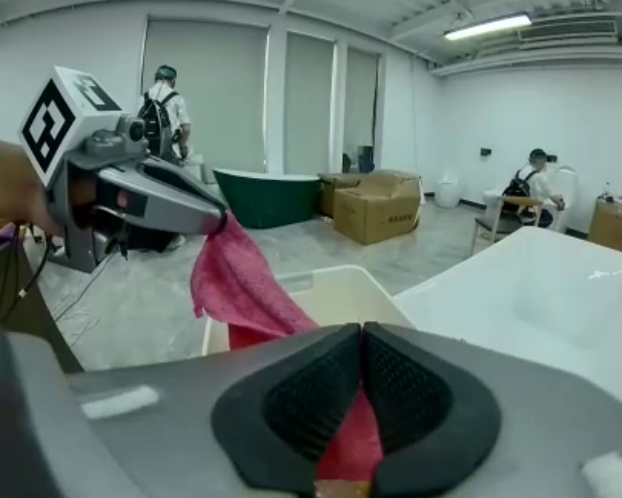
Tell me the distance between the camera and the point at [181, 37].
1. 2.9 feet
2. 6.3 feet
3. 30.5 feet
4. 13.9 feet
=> 2.
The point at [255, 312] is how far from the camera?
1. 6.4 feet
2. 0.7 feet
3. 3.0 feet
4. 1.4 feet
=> 2.
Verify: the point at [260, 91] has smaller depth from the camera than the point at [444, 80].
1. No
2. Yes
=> 2.
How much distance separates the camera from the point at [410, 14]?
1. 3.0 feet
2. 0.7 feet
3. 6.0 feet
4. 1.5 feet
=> 3.
